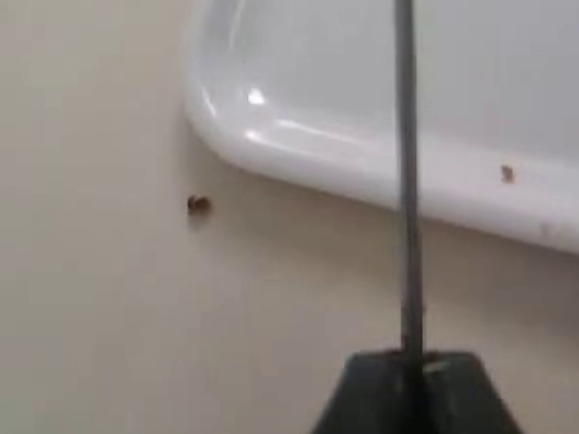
**Guess how far the point at <249, 368> is from the lens. Report lengths in m. Roughly is fine.**
0.22

**Depth order question: does the point at <554, 45> come after the point at <493, 413> going away from the camera? (yes/no)**
yes

**Estimate, in the real 3D scene, the distance from the point at <73, 388> to the point at <450, 165>. Report lengths in m. Roughly is fine.**
0.11

**What's the distance to the point at <497, 241> from the camera position? Report lengths in m. Roughly is fine.**
0.20

**Where along the depth axis is the point at <94, 14>, counting from the camera? Report lengths in m. Roughly is fine.**
0.26

**In this picture, how far from the camera is the point at <73, 388>? Report lengths in m. Roughly is fine.**
0.24

**Next, the distance between the point at <249, 368> and the point at <497, 241>. Report lengths in m. Roughly is fine.**
0.06

**From this vantage point, how far off is the point at <450, 165>? Report lengths in m. Roughly is fine.**
0.20

